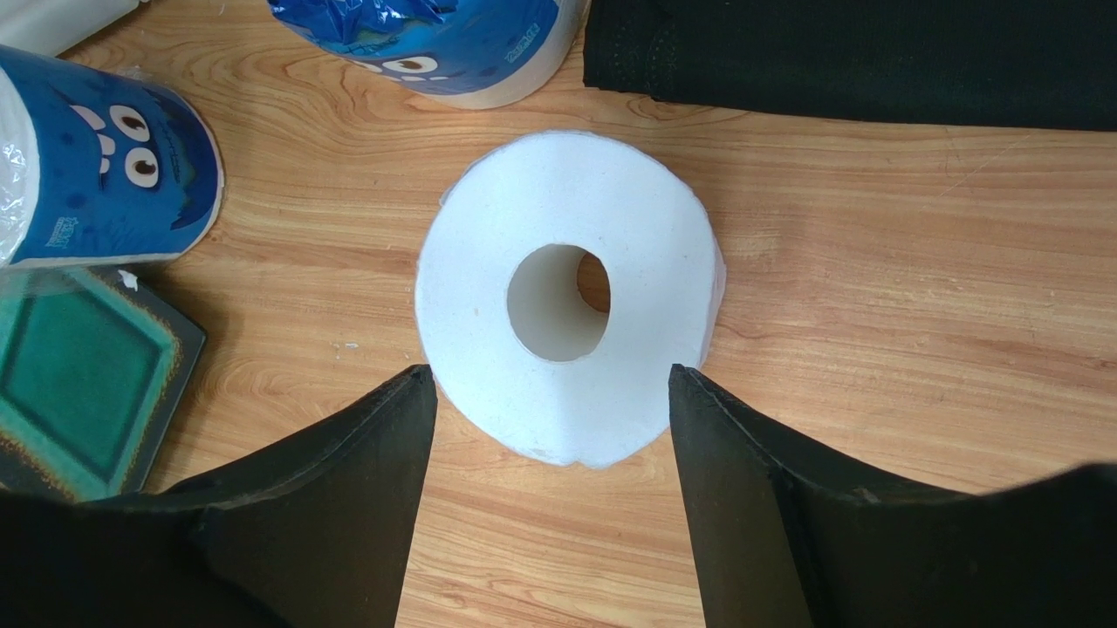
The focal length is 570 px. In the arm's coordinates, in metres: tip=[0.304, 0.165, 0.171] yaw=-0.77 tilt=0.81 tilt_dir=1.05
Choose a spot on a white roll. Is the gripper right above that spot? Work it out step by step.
White roll: pixel (552, 369)
Going straight down, the gripper lands at: (582, 351)
Gap right in the picture ≈ -0.011 m
Gap up in the picture ≈ -0.006 m
Picture right, in the arm's axes = (cos(yaw), sin(yaw)) = (cos(-0.77), sin(-0.77)) = (0.718, -0.696)
Picture up, in the arm's axes = (-sin(yaw), cos(yaw)) = (0.696, 0.718)
Move = gap right * picture right + gap up * picture up = -0.011 * (0.718, -0.696) + (-0.006) * (0.696, 0.718) = (-0.012, 0.003) m
Target = tip + move = (0.304, 0.165) + (-0.012, 0.003) = (0.292, 0.168) m
Distance to move = sqrt((-0.012)^2 + 0.003^2) = 0.012 m
Lined up (within 0.02 m)? 0.012 < 0.02, so yes
